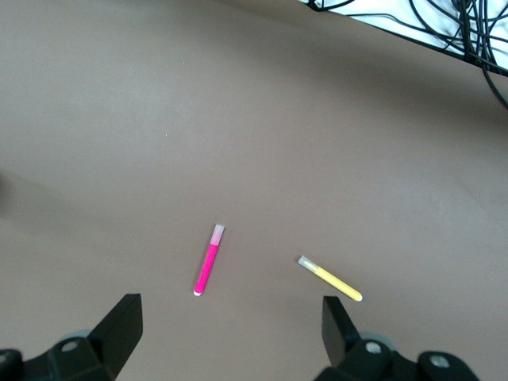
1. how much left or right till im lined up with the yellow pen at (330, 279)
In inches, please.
Estimate: 5.8 in right.
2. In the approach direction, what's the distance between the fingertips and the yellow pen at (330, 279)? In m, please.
About 0.371 m, forward only.
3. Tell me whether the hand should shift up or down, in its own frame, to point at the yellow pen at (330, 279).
You'd move down.
